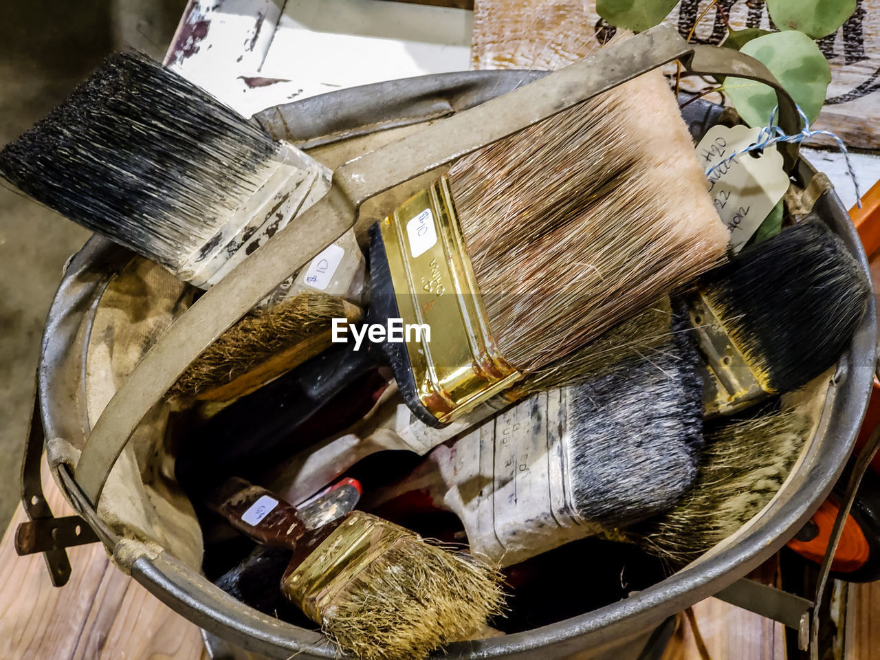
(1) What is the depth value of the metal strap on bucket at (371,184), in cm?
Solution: 36.7 centimetres
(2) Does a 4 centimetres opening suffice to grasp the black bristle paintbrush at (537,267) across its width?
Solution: No
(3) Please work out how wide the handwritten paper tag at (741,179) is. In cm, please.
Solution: 3.7 centimetres
